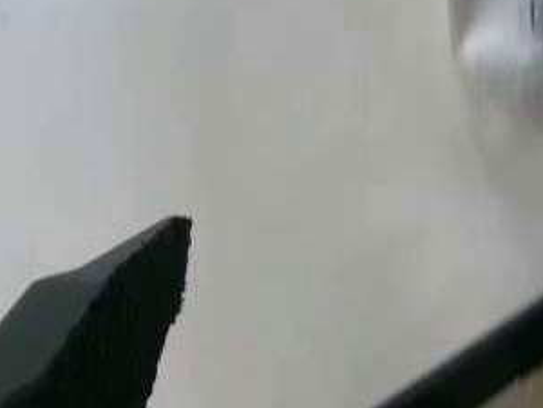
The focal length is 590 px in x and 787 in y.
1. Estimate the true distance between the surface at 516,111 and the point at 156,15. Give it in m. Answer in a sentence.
As the crow flies, the surface at 516,111 to the point at 156,15 is 0.262 metres.
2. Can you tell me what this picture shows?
A blurry close-up of a plain, pale grey surface, with dark gripper parts reaching in from the bottom corners and a whitish, blurred object at the top right.
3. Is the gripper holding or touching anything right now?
No, it doesn't appear to be holding anything.
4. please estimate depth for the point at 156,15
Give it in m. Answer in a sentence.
The picture puts the point at 156,15 at a depth of 0.400 metres.
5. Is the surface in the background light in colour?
Yes, it's pale grey.
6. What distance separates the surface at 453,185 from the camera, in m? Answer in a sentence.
The camera is separated from the surface at 453,185 by 0.444 metres.
